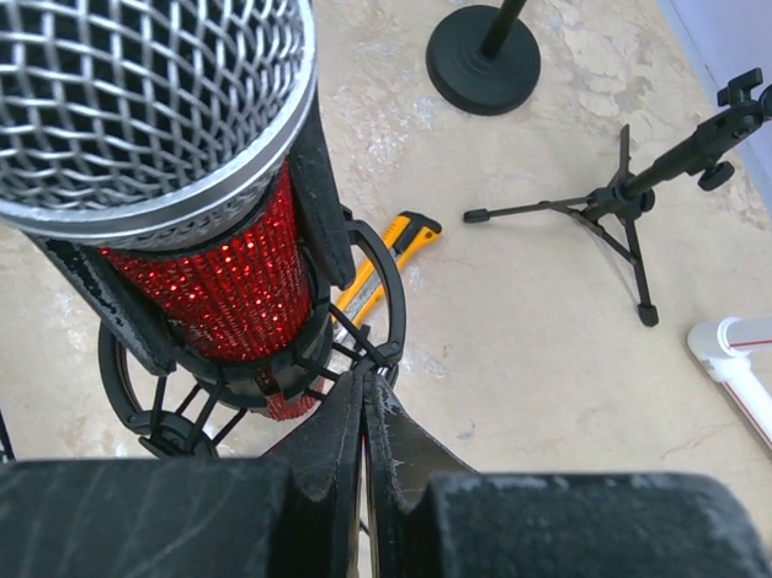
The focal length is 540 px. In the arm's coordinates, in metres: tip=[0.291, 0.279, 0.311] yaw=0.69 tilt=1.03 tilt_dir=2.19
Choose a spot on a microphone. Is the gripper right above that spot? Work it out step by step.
Microphone: at (100, 107)
Where the gripper would land: (319, 398)
Gap right in the image: about -0.038 m
Gap up in the image: about 0.023 m
Image right, in the arm's axes = (cos(yaw), sin(yaw)) = (cos(0.69), sin(0.69)) = (0.771, 0.637)
Image up, in the arm's axes = (-sin(yaw), cos(yaw)) = (-0.637, 0.771)
Move = gap right * image right + gap up * image up = -0.038 * (0.771, 0.637) + 0.023 * (-0.637, 0.771) = (-0.044, -0.006) m
Goal = tip + move = (0.291, 0.279) + (-0.044, -0.006) = (0.247, 0.273) m
Length of the move = sqrt((-0.044)^2 + (-0.006)^2) = 0.044 m
Lined up (within 0.02 m)? 0.044 >= 0.02, so no
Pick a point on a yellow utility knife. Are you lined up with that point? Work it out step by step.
Yellow utility knife: at (415, 230)
Where the gripper would land: (319, 398)
Gap right in the image: about 0.077 m
Gap up in the image: about 0.140 m
Image right, in the arm's axes = (cos(yaw), sin(yaw)) = (cos(0.69), sin(0.69)) = (0.771, 0.637)
Image up, in the arm's axes = (-sin(yaw), cos(yaw)) = (-0.637, 0.771)
Move = gap right * image right + gap up * image up = 0.077 * (0.771, 0.637) + 0.140 * (-0.637, 0.771) = (-0.030, 0.157) m
Goal = tip + move = (0.291, 0.279) + (-0.030, 0.157) = (0.261, 0.436) m
Length of the move = sqrt((-0.030)^2 + 0.157^2) = 0.160 m
Lined up (within 0.02 m)? 0.160 >= 0.02, so no
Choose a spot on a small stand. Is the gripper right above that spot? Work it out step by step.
Small stand: at (484, 52)
Where the gripper would land: (319, 398)
Gap right in the image: about 0.143 m
Gap up in the image: about 0.312 m
Image right, in the arm's axes = (cos(yaw), sin(yaw)) = (cos(0.69), sin(0.69)) = (0.771, 0.637)
Image up, in the arm's axes = (-sin(yaw), cos(yaw)) = (-0.637, 0.771)
Move = gap right * image right + gap up * image up = 0.143 * (0.771, 0.637) + 0.312 * (-0.637, 0.771) = (-0.088, 0.332) m
Goal = tip + move = (0.291, 0.279) + (-0.088, 0.332) = (0.203, 0.611) m
Length of the move = sqrt((-0.088)^2 + 0.332^2) = 0.343 m
Lined up (within 0.02 m)? 0.343 >= 0.02, so no
